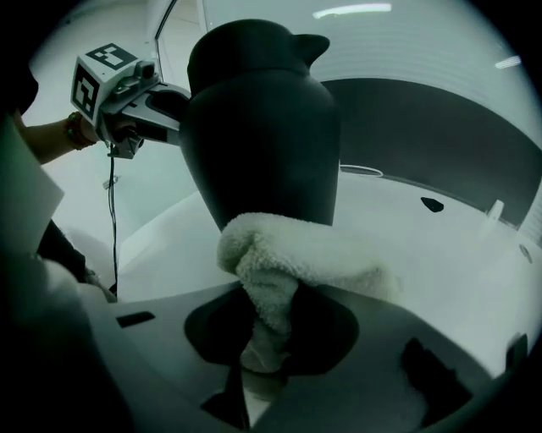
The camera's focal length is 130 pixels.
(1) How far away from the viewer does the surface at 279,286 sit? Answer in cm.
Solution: Looks like 7.9 centimetres.
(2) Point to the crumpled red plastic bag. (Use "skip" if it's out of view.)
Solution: skip
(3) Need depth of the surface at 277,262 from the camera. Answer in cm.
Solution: Its depth is about 7.5 centimetres.
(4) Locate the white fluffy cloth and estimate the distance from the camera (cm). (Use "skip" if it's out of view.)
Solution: 296,261, 7.6 centimetres
